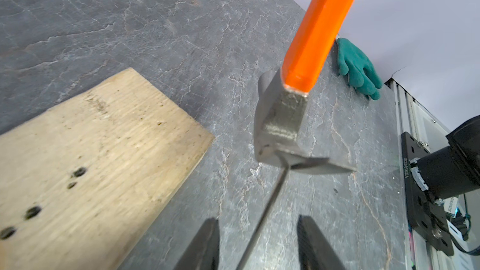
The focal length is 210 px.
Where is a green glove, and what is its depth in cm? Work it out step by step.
Location: (358, 73)
Opposite edges: (337, 46), (380, 96)
Size in pixels = sqrt((380 - 337)**2 + (96 - 46)**2) = 66 px
Physical size ~ 12.8 cm
Distance from the camera = focal length * physical size / size in pixels = 210 * 12.8 / 66 = 40.7 cm
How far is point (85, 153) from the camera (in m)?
0.114
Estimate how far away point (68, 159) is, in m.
0.109
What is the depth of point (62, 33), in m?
0.187
